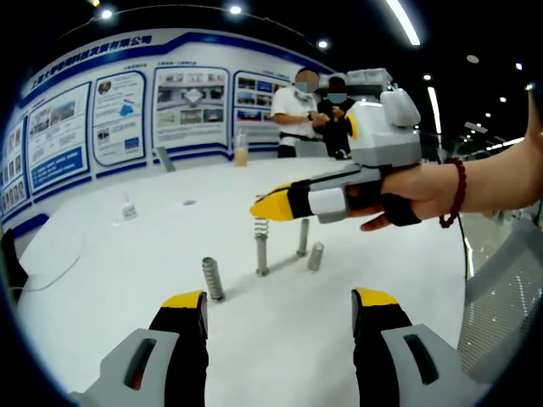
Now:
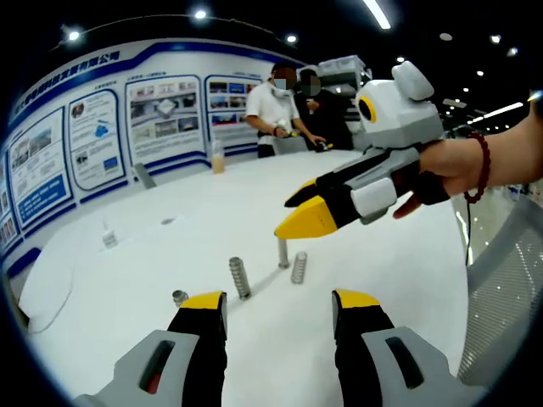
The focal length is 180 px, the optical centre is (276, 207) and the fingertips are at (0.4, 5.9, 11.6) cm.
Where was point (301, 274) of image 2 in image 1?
[317, 262]
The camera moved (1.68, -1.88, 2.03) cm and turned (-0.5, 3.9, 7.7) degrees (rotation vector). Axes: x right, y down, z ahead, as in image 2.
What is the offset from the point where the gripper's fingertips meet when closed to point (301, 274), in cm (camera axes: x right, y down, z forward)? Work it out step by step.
Match in image 1: (317, 262)
Lens distortion: small
Corrected for the turn = (317, 262) rotated by (0.5, -3.9, -7.7) degrees = (311, 254)
Shift in y = 254 − 274 = -20 px
Pixels from centre = 254 − 207 = 47 px
Depth = (focal length × move down − pixels from centre × move ahead) / shift = (180 × (-1.88) − 47 × 2.03) / (-20) = (-338.4 − 95.41) / (-20) = -433.81 / (-20) = 21.7 cm
Right of the camera ≈ 3.3 cm
Down from the camera ≈ 8.5 cm
Offset = (right, down, depth) − fingertips = (3.3, 8.5, 21.7) − (0.4, 5.9, 11.6) = (2.9, 2.6, 10.1) cm
If I closed now, would that point be between the fingertips? no
